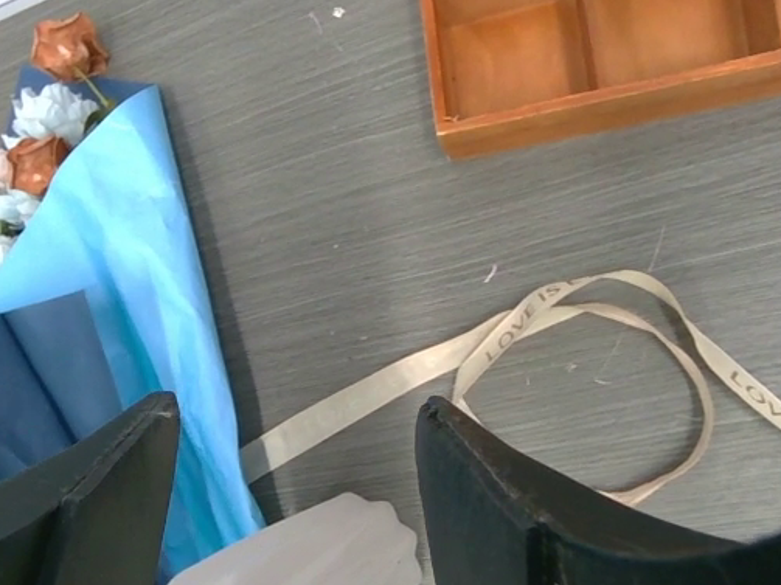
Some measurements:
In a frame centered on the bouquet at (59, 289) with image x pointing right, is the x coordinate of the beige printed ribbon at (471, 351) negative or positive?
Positive.

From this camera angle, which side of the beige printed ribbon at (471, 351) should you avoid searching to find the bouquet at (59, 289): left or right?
Right.

